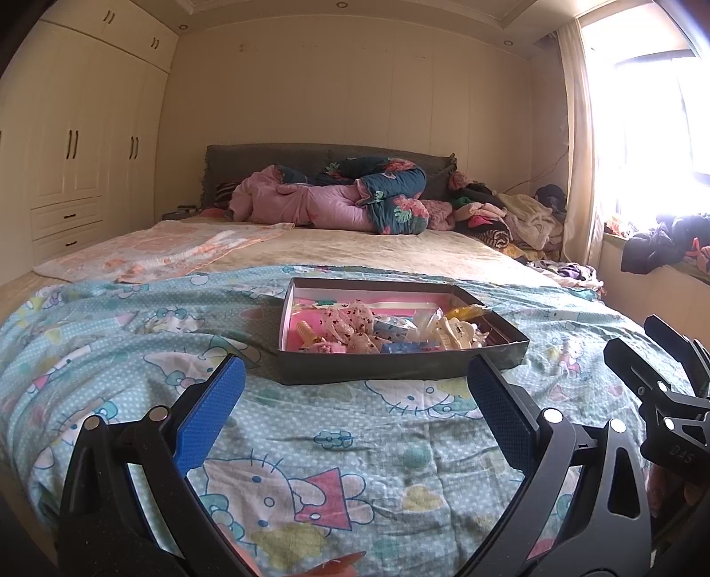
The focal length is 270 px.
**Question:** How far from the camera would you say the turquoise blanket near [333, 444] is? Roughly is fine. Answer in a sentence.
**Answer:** The turquoise blanket near [333, 444] sits 184 millimetres from the camera.

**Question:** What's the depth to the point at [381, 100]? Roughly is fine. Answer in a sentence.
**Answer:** The camera is separated from the point at [381, 100] by 2056 millimetres.

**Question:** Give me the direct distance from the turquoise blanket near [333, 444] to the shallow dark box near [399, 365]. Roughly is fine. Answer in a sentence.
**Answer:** Measured point to point, the turquoise blanket near [333, 444] and the shallow dark box near [399, 365] are 105 millimetres apart.

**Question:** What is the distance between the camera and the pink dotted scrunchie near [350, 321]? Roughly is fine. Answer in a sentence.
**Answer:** The pink dotted scrunchie near [350, 321] appears at a camera distance of 327 millimetres.

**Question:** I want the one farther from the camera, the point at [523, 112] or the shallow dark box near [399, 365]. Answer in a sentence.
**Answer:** Of the point at [523, 112] and the shallow dark box near [399, 365], the more distant from the viewpoint is the point at [523, 112].

